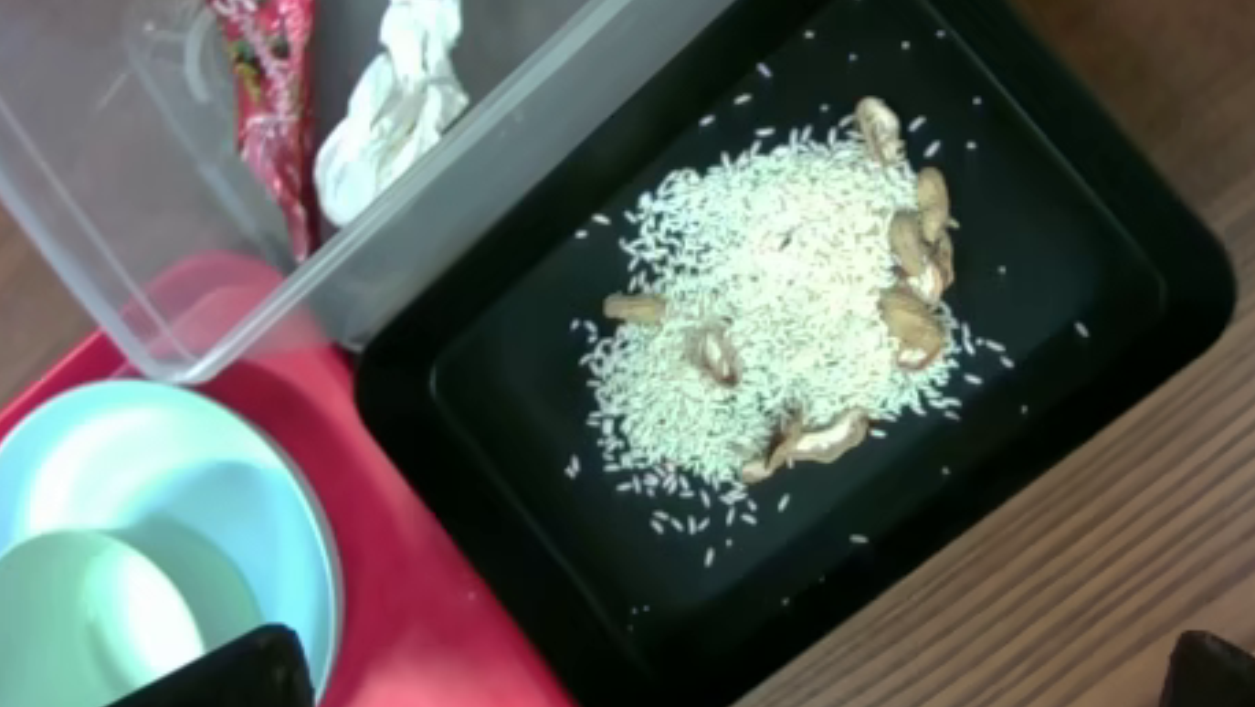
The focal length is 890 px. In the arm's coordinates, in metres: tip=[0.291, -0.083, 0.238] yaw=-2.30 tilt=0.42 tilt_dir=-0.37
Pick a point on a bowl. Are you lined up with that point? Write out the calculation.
Bowl: pixel (130, 461)
Where the gripper would land: (837, 419)
Gap right in the picture ≈ -0.310 m
Gap up in the picture ≈ -0.027 m
Picture right, in the arm's axes = (cos(yaw), sin(yaw)) = (cos(-2.30), sin(-2.30)) = (-0.666, -0.746)
Picture up, in the arm's axes = (-sin(yaw), cos(yaw)) = (0.746, -0.666)
Move = gap right · picture right + gap up · picture up = -0.310 · (-0.666, -0.746) + (-0.027) · (0.746, -0.666) = (0.186, 0.249) m
New position = tip + move = (0.291, -0.083) + (0.186, 0.249) = (0.477, 0.166) m
Distance to move = √(0.186² + 0.249²) = 0.311 m
Lined up (within 0.02 m)? 0.311 ≥ 0.02, so no
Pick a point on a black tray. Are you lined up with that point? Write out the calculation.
Black tray: pixel (1091, 269)
Where the gripper would land: (837, 419)
Gap right in the picture ≈ 0.090 m
Gap up in the picture ≈ 0.056 m
Picture right, in the arm's axes = (cos(yaw), sin(yaw)) = (cos(-2.30), sin(-2.30)) = (-0.666, -0.746)
Picture up, in the arm's axes = (-sin(yaw), cos(yaw)) = (0.746, -0.666)
Move = gap right · picture right + gap up · picture up = 0.090 · (-0.666, -0.746) + 0.056 · (0.746, -0.666) = (-0.018, -0.104) m
New position = tip + move = (0.291, -0.083) + (-0.018, -0.104) = (0.273, -0.187) m
Distance to move = √((-0.018)² + (-0.104)²) = 0.106 m
Lined up (within 0.02 m)? 0.106 ≥ 0.02, so no
